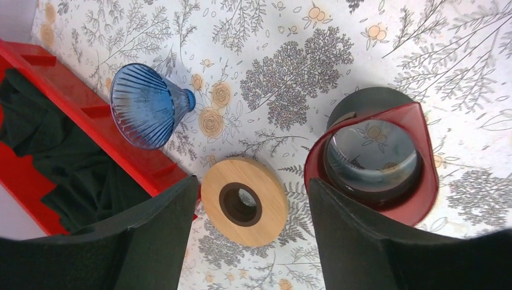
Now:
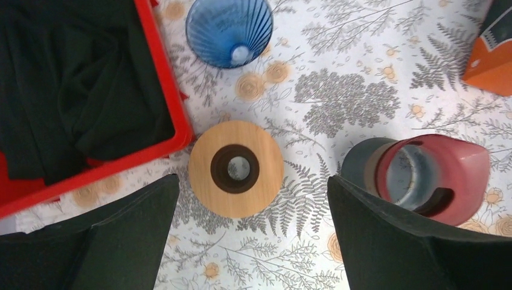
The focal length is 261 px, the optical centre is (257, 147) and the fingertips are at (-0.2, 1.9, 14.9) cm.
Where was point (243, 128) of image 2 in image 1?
[223, 168]
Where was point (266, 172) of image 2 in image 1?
[264, 194]
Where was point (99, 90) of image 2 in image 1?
[115, 204]
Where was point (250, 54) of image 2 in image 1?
[182, 104]
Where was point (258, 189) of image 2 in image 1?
[267, 212]
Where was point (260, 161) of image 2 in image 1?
[252, 187]
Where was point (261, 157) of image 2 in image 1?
[251, 184]
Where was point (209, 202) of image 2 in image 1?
[242, 240]
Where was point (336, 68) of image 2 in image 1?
[263, 52]
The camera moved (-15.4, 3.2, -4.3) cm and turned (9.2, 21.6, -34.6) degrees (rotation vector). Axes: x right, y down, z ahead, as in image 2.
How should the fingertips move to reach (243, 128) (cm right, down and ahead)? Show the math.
In image 1: (223, 168)
Lens distortion: small
Corrected for the turn = (223, 168) rotated by (-9.2, -21.6, 34.6) degrees = (96, 155)
Shift in x = 96 − 243 = -147 px
Pixels from centre = 96 − 257 = -161 px
Depth = (focal length × move right − pixels from centre × move ahead) / shift = (261 × (-15.4) − (-161) × (-4.3)) / (-147) = (-4019.4 − 692.3) / (-147) = -4711.7 / (-147) = 32.1 cm
Right of the camera = (x − centre x) × depth / focal length = (243 − 257) × 32.1 / 261 = -1.7 cm
Down from the camera = (y − centre y) × depth / focal length = (128 − 147) × 32.1 / 261 = -2.3 cm
Offset = (right, down, depth) − fingertips = (-1.7, -2.3, 32.1) − (-0.2, 1.9, 14.9) = (-1.5, -4.2, 17.2) cm
Would the fingertips close on that exact spot? no
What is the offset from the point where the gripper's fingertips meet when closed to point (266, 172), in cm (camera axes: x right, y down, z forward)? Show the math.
In image 1: (264, 194)
Lens distortion: small
Corrected for the turn = (264, 194) rotated by (-9.2, -21.6, 34.6) degrees = (119, 206)
Shift in x = 119 − 266 = -147 px
Pixels from centre = 119 − 257 = -138 px
Depth = (focal length × move right − pixels from centre × move ahead) / shift = (261 × (-15.4) − (-138) × (-4.3)) / (-147) = (-4019.4 − 593.4) / (-147) = -4612.8 / (-147) = 31.4 cm
Right of the camera = (x − centre x) × depth / focal length = (266 − 257) × 31.4 / 261 = 1.1 cm
Down from the camera = (y − centre y) × depth / focal length = (172 − 147) × 31.4 / 261 = 3.0 cm
Offset = (right, down, depth) − fingertips = (1.1, 3.0, 31.4) − (-0.2, 1.9, 14.9) = (1.3, 1.1, 16.5) cm
Would the fingertips close on that exact spot? no
